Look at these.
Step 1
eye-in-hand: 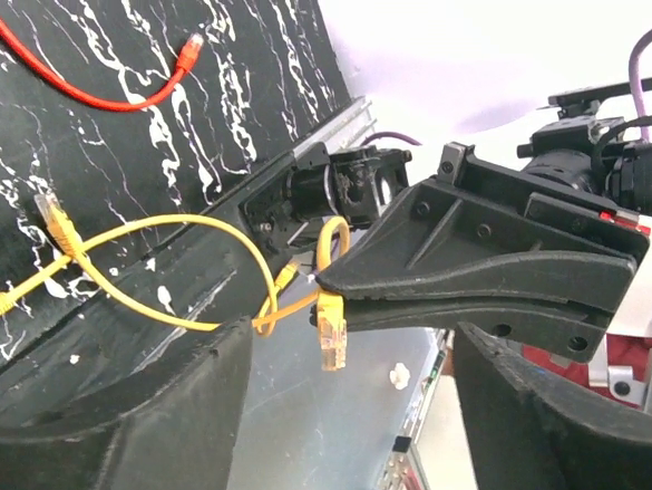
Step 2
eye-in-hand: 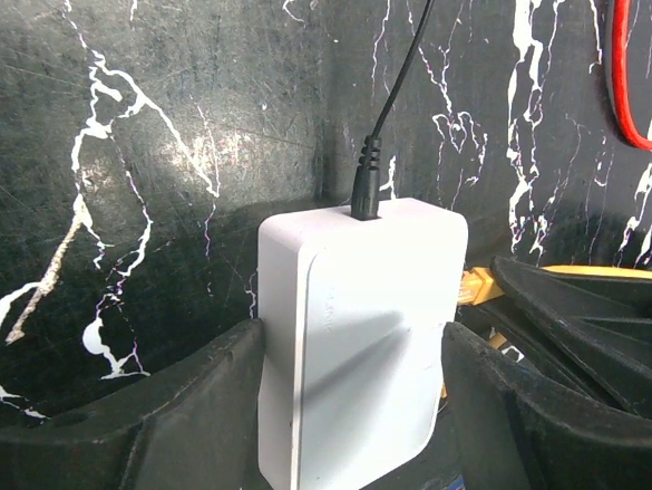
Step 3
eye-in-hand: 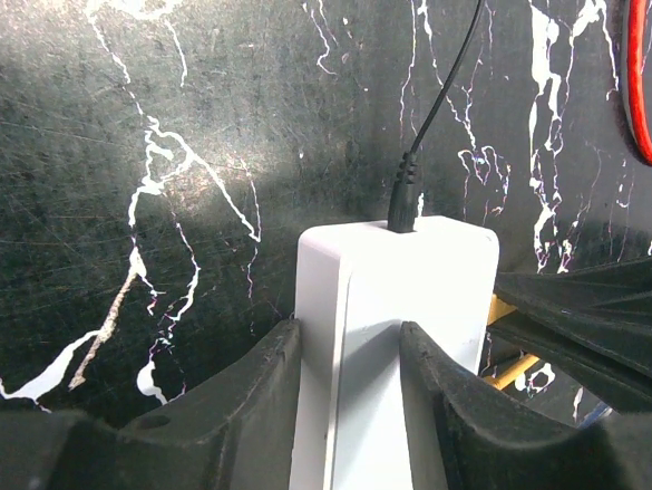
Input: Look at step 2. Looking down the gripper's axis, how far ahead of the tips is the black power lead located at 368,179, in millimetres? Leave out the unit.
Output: 27
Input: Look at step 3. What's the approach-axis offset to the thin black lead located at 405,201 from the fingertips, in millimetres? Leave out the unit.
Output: 31
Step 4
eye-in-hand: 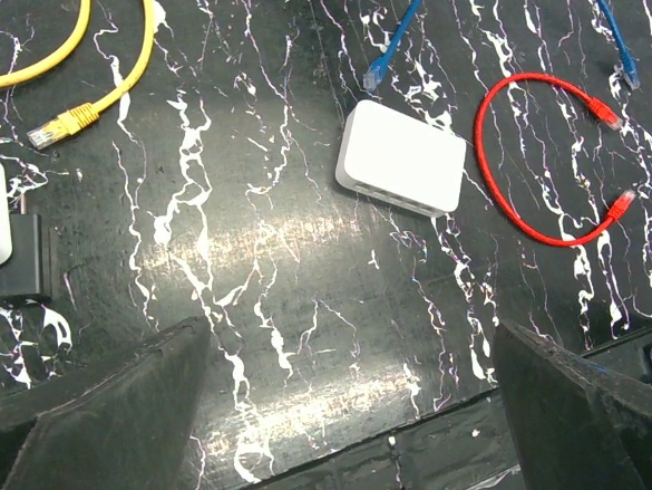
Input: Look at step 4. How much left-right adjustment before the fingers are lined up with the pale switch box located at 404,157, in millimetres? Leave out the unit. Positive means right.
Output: +40
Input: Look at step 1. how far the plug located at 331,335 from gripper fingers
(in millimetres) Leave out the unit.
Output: 25
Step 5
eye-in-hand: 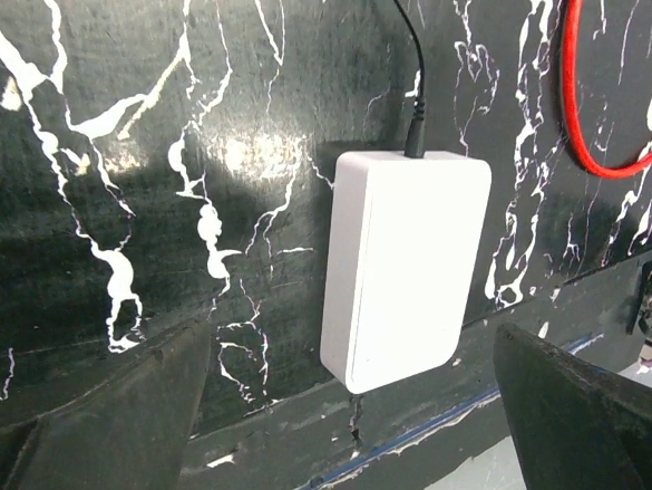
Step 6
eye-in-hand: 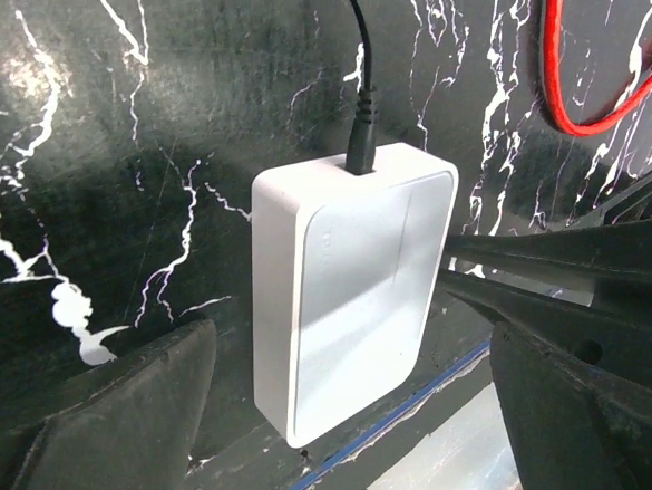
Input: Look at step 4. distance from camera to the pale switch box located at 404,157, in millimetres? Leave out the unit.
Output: 388
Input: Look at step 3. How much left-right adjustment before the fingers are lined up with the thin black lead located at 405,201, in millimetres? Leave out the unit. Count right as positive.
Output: +18
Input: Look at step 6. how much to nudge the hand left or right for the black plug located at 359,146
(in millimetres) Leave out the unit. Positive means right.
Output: +3
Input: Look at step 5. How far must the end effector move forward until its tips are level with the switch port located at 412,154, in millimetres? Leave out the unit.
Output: 78
